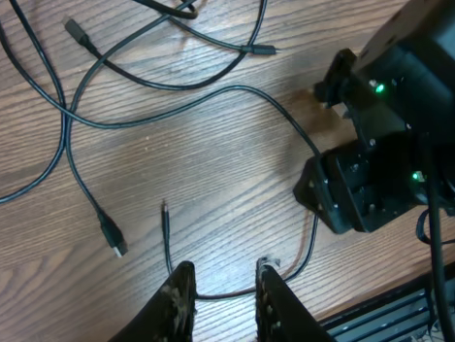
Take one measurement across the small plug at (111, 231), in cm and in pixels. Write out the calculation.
Real span ≈ 5.1 cm
Edges: (101, 210), (123, 255)
Span in the image = sqrt((123 - 101)^2 + (255 - 210)^2) = 50 px
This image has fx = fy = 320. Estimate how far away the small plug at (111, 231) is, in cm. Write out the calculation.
Depth = focal length * real span / span in the image = 320 * 5.1 / 50 = 32.6 cm
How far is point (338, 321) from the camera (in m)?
0.387
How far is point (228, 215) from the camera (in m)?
0.348
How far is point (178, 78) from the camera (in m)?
0.312
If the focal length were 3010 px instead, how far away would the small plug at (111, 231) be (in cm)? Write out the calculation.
Depth = focal length * real span / span in the image = 3010 * 5.1 / 50 = 307.0 cm
